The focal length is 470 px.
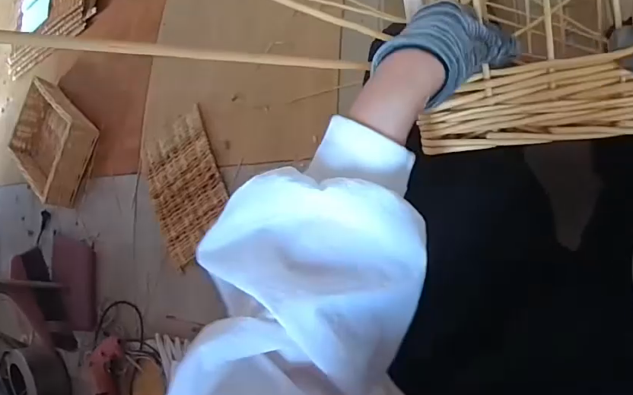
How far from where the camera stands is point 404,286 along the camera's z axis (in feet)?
0.937

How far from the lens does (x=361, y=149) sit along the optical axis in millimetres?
282

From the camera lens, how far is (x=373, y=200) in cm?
26.3

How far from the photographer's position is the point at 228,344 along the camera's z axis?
0.885ft

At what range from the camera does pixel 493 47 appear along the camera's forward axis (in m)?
0.330

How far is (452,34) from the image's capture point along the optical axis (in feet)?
0.956

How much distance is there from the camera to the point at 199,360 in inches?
10.63

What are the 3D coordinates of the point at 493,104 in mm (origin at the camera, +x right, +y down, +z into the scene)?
(143, -77, 355)

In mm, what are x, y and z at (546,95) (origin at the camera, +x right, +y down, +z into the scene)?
(181, -82, 333)

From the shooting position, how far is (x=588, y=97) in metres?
0.317

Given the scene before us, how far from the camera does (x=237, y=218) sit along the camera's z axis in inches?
11.17
